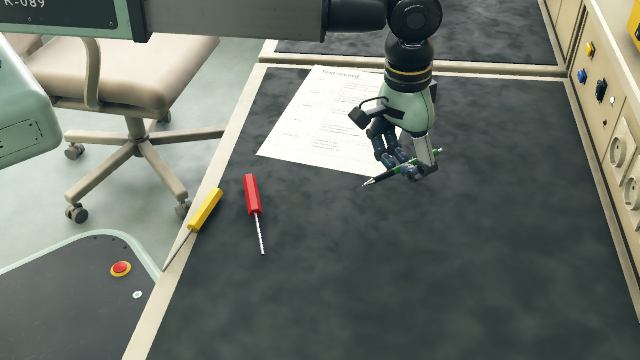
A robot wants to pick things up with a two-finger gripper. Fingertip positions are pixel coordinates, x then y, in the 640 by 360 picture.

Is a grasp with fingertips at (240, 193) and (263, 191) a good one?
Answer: Yes

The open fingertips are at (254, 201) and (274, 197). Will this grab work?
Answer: No

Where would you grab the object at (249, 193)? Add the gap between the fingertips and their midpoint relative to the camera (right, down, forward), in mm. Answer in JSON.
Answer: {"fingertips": [[234, 209], [273, 203]], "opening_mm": 56, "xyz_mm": [-95, 39, 848]}

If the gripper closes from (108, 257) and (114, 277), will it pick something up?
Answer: No

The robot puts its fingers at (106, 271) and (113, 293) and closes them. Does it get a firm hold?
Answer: No

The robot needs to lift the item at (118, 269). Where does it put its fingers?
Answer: [[116, 280], [124, 256]]

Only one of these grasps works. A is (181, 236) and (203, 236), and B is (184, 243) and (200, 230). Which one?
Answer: A

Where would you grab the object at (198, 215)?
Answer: [[180, 226], [206, 234]]

